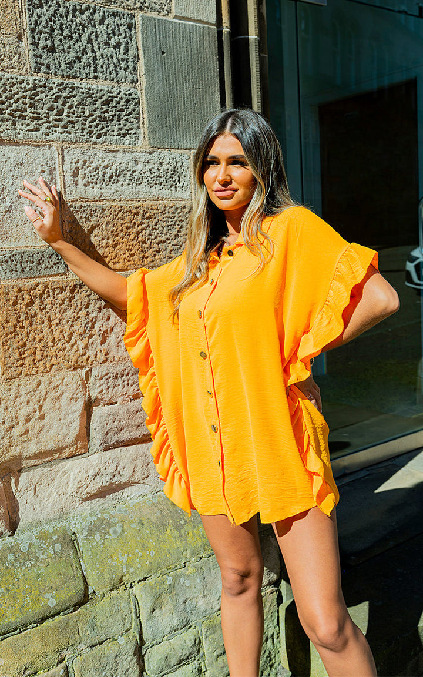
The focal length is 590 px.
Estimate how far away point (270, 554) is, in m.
2.537
